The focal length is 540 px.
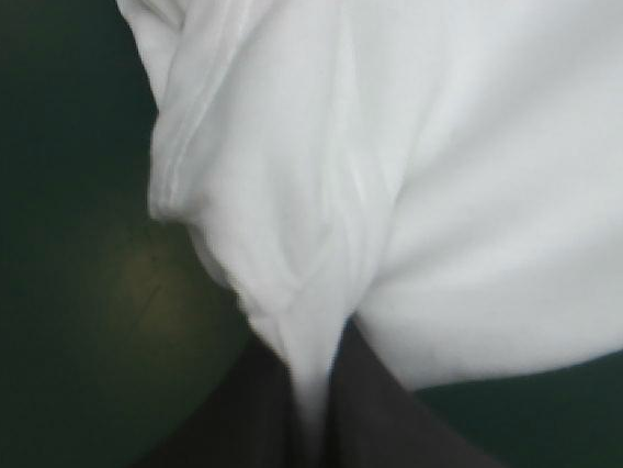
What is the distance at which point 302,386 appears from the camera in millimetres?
95

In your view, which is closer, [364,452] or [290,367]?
[364,452]

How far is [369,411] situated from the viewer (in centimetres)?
7.7

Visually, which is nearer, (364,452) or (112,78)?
(364,452)

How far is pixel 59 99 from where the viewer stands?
0.238 metres

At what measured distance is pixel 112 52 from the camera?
23.4cm

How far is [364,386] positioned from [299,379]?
16mm

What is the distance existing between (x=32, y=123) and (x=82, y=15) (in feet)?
0.173

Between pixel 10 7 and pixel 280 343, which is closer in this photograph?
pixel 280 343

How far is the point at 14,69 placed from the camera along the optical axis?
9.38 inches

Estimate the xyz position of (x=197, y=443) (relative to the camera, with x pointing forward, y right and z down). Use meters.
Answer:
(0.070, -0.014, 0.026)

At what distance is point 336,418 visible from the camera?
0.261ft

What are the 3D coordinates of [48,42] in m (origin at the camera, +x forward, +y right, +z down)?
(0.236, -0.116, -0.085)

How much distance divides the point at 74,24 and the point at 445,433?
0.234 m

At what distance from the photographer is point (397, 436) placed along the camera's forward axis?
0.071m

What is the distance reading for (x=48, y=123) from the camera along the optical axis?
9.42 inches

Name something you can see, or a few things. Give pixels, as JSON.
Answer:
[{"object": "white cloth", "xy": [419, 181]}]
